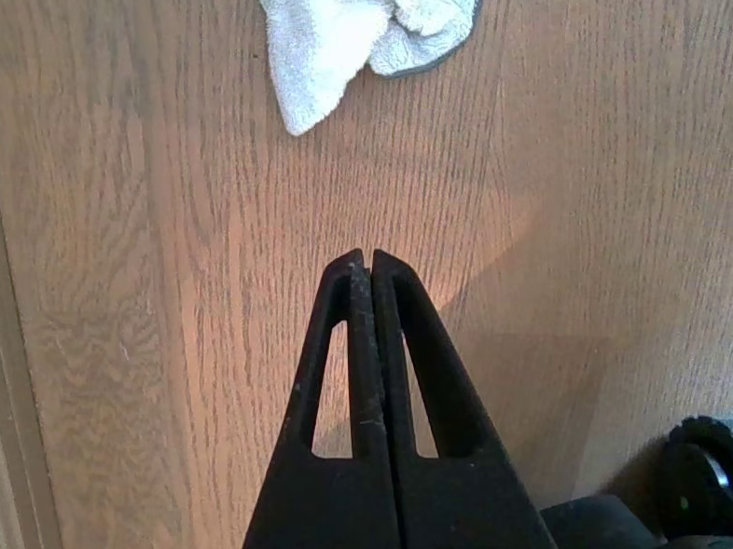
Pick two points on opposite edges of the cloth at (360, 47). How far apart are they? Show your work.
True size ≈ 12.9 cm
Edge pixels: (267, 47), (458, 47)
Apparent size = 458 − 267 = 191 px
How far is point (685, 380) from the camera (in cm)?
52.4
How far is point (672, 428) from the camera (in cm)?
54.4
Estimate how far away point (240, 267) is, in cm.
48.8
